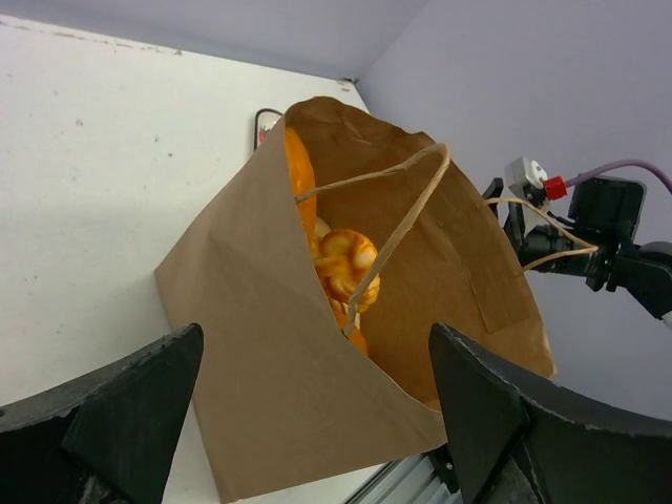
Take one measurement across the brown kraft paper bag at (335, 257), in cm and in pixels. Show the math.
True size ≈ 22.3 cm
Opposite edges: (292, 106), (394, 459)
Size in pixels = √((394 - 292)² + (459 - 106)²) = 367 px
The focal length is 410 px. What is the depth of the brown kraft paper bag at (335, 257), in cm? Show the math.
Depth = focal length · true size / size in pixels = 410 · 22.3 / 367 = 24.9 cm
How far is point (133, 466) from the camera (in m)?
0.09
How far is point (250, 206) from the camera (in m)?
0.25
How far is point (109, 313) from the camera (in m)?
0.42
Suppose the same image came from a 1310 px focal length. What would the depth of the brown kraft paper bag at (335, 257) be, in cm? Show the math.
Depth = focal length · true size / size in pixels = 1310 · 22.3 / 367 = 79.6 cm
